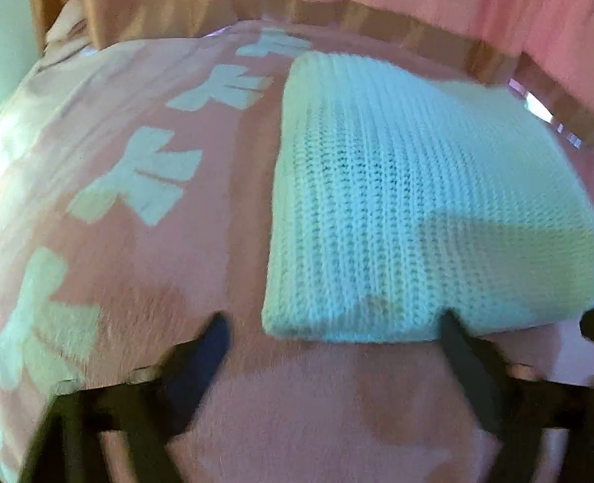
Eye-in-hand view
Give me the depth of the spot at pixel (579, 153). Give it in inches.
12.2
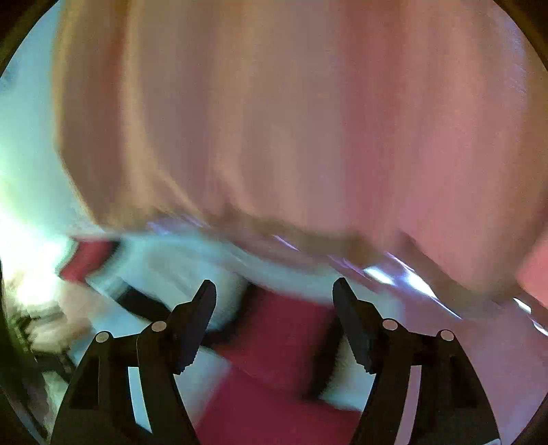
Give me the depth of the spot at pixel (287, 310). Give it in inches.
11.7
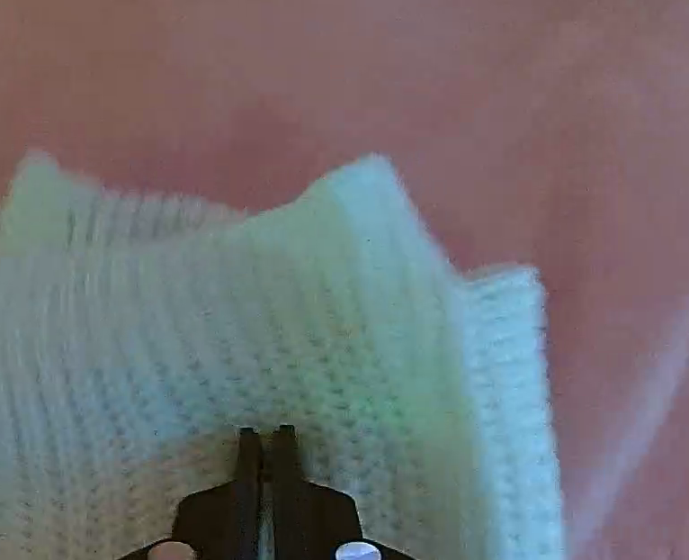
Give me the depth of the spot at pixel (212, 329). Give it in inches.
4.9
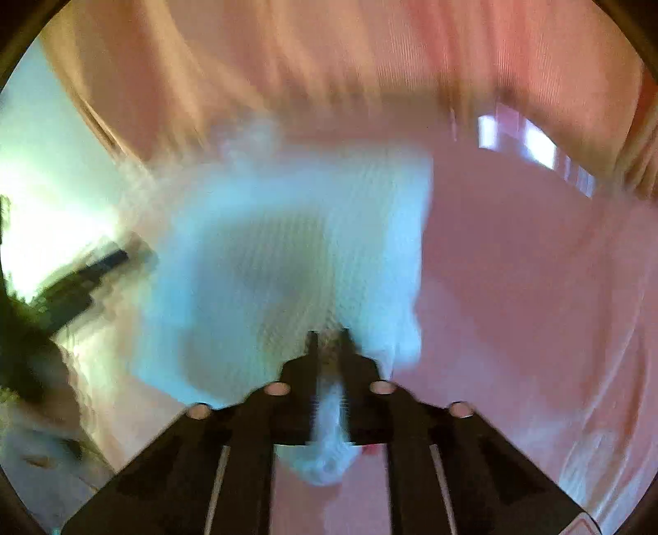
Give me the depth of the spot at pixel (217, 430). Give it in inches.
2.5
